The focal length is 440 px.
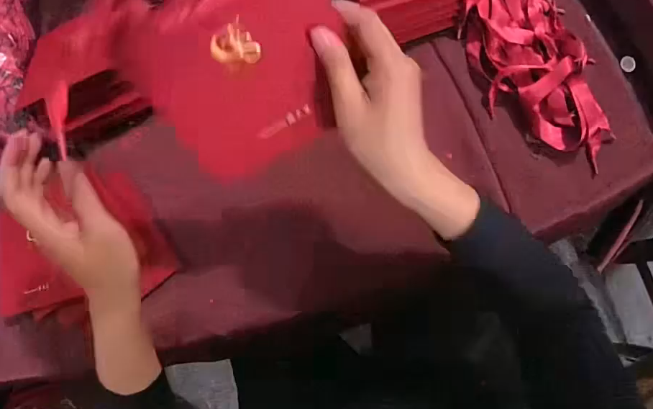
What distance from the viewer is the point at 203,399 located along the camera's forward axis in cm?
107.7

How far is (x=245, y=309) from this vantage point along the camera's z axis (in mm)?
439

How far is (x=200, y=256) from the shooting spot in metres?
0.432

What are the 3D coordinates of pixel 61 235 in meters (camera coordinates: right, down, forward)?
(-0.170, 0.021, 0.248)

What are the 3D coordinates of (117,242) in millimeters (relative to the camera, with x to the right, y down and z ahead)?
(-136, 26, 265)

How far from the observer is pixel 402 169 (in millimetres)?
292

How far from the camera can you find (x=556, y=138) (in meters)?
0.419

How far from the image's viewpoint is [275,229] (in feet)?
1.433

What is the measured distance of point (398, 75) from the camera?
274 millimetres

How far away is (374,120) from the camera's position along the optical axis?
0.279 m

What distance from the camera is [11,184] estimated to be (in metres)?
0.235
